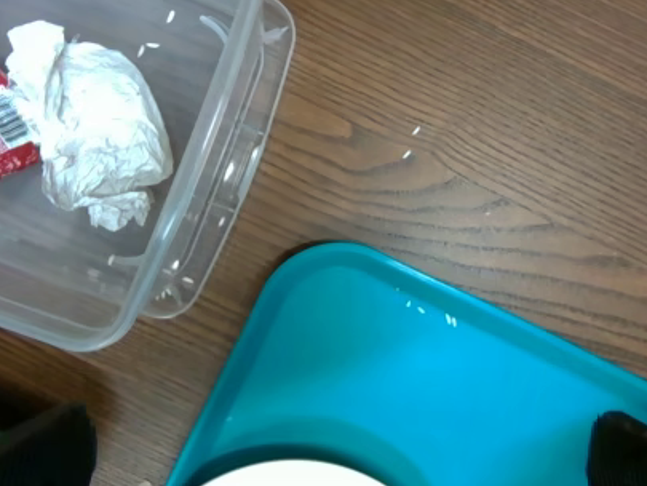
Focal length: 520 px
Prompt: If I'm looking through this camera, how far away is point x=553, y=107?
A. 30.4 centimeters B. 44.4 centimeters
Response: A

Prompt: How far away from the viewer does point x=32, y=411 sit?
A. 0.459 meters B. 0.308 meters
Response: B

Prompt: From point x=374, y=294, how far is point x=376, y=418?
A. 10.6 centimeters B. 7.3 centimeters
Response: B

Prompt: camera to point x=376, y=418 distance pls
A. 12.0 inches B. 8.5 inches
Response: A

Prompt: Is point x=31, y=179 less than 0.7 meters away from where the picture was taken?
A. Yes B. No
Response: A

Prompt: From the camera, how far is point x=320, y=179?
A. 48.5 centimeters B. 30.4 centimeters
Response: B

